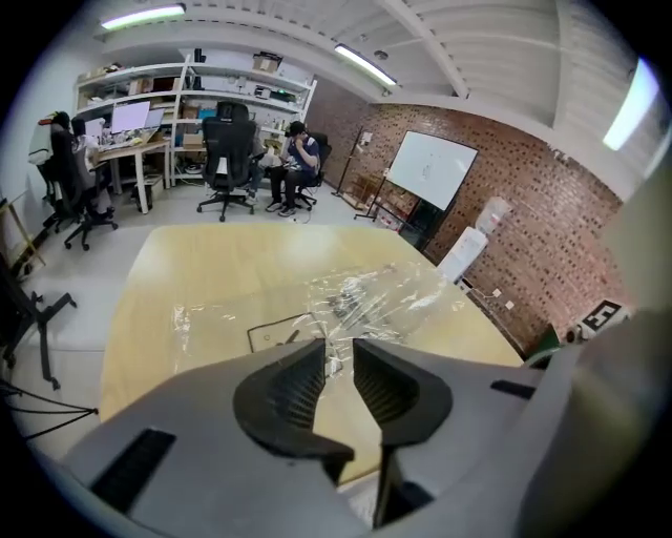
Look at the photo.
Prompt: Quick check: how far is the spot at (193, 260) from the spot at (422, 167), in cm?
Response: About 262.0 centimeters

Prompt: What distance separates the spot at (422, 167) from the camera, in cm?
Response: About 190.5 centimeters

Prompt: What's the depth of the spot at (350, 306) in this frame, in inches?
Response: About 8.1 inches

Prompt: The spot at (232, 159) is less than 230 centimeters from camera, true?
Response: Yep

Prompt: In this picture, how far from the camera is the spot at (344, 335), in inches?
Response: About 6.6 inches

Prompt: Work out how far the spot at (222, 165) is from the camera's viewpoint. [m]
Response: About 1.164 meters

